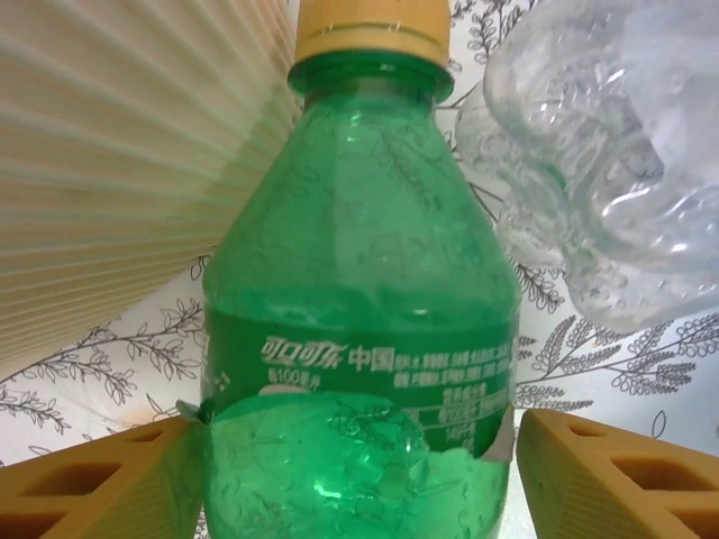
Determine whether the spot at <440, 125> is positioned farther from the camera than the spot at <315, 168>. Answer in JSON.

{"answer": true}

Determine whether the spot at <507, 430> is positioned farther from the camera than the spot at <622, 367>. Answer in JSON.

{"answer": false}

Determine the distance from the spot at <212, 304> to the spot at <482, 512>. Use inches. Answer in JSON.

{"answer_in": 2.3}

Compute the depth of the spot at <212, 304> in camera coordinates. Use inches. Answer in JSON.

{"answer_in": 2.9}

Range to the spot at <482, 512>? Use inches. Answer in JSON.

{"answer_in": 3.0}

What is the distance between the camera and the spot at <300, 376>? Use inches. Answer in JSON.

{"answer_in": 2.6}

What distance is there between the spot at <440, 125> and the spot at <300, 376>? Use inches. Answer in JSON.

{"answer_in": 3.1}

